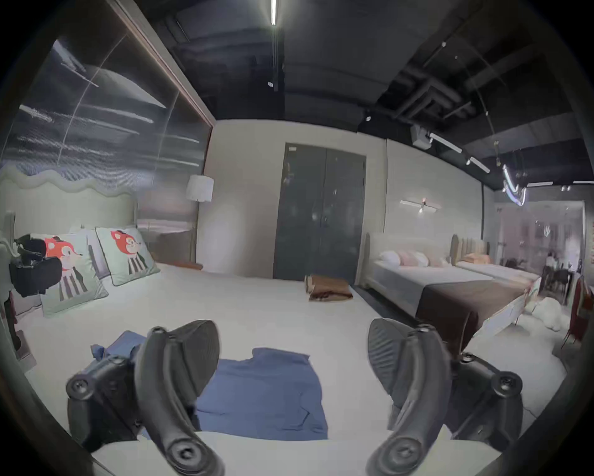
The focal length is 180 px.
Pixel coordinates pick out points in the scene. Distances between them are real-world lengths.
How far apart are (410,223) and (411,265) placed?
102.5 centimetres

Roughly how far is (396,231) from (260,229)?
2.465m

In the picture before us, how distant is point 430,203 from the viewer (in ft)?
9.873

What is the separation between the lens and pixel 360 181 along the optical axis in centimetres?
292.0

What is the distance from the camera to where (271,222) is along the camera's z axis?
285.5cm

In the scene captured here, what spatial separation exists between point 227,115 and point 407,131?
3.672 meters

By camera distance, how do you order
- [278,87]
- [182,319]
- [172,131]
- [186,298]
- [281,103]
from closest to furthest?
1. [182,319]
2. [186,298]
3. [172,131]
4. [278,87]
5. [281,103]

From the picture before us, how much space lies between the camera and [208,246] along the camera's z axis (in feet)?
9.127

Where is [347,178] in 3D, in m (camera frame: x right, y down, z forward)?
(0.872, -1.024, 2.904)

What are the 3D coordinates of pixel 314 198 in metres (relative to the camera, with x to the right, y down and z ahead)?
(0.295, -0.645, 2.894)

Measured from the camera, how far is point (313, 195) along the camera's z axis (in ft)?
9.479

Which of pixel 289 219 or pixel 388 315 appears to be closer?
pixel 388 315

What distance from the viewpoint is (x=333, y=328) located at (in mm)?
686

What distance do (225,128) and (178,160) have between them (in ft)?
4.101

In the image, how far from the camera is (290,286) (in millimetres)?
1196

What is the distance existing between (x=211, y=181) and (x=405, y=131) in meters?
3.833

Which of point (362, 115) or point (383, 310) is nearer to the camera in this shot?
point (383, 310)

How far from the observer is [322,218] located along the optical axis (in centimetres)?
292.6

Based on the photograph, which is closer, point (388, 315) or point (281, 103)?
point (388, 315)

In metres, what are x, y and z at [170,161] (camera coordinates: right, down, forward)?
(-1.605, -0.976, 1.758)

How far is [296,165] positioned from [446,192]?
3.403m

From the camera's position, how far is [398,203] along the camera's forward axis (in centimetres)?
298.2

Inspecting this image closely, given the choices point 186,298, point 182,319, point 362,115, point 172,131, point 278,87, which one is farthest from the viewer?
point 362,115
